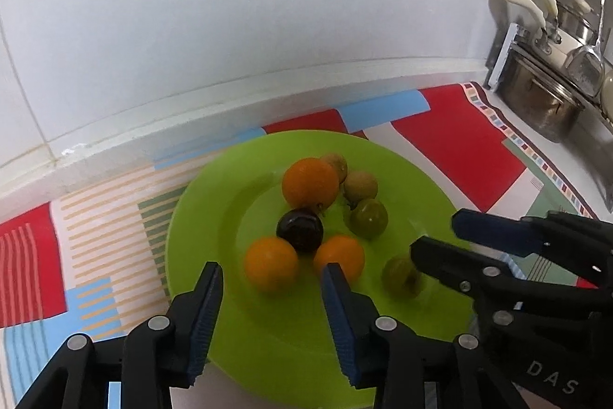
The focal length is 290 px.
Q1. After the orange at x=271, y=263 and the small green fruit at x=400, y=276 trade places, the orange at x=271, y=263 ends up on which side of where it started in the image, right or left?
A1. right

Q2. A vertical line starts at the photo's centre and slides sideways. To reach a side edge without ever crossing the small green fruit at x=400, y=276, which way should it slide, left or right?
A2. left

